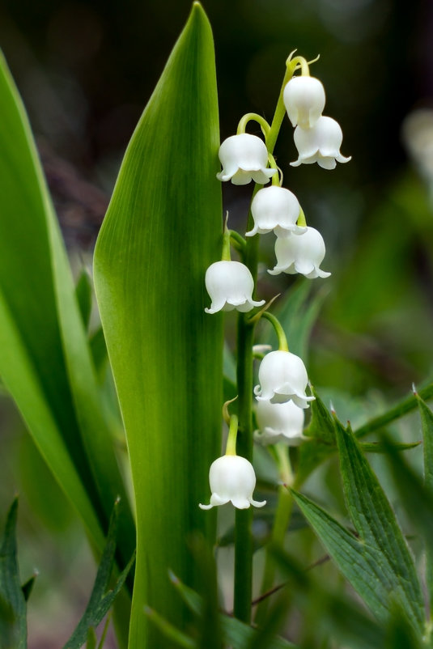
At its longest, the flower cluster at (290, 258) measures roughly 0.052 m.
The flower cluster at (290, 258) lies at roughly 0.107 m from the camera.
